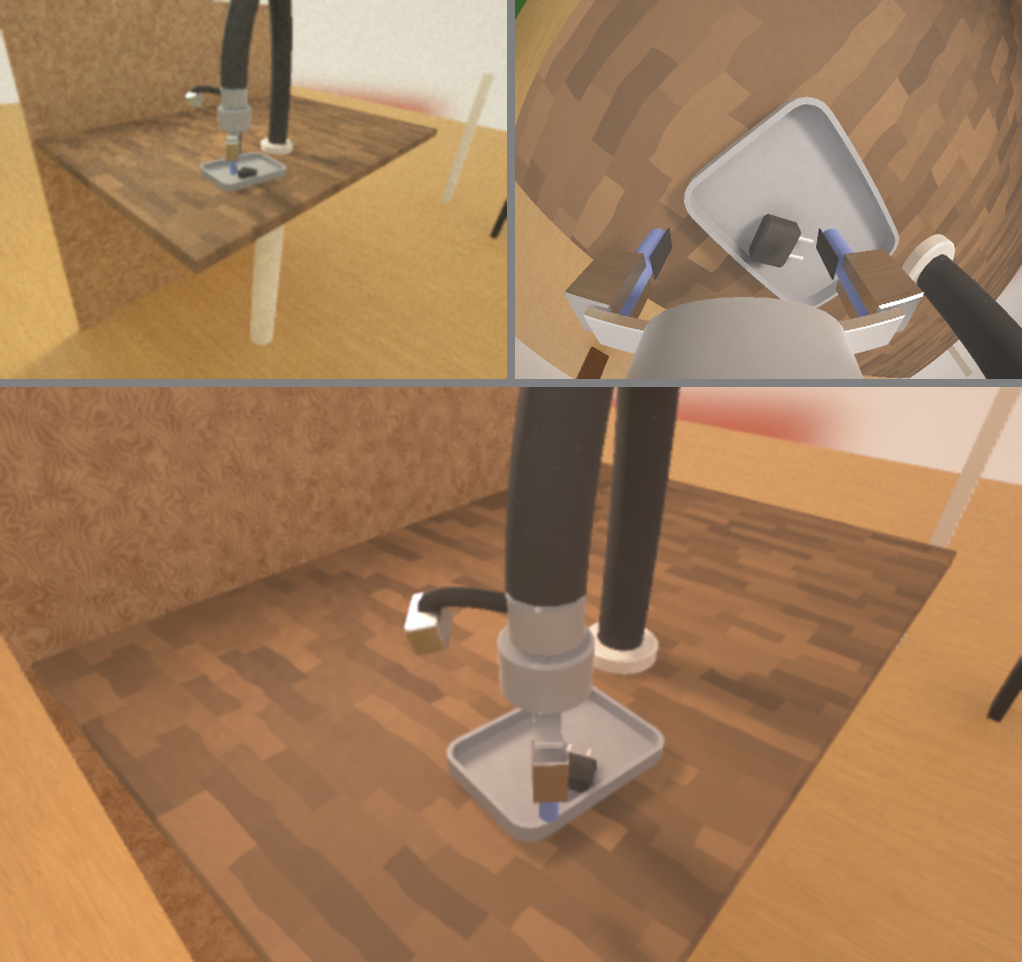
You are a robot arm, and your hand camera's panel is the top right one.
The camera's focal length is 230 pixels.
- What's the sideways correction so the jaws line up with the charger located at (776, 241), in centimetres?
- 2.5 centimetres to the right.
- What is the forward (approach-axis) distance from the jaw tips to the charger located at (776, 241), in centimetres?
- 2.8 centimetres.
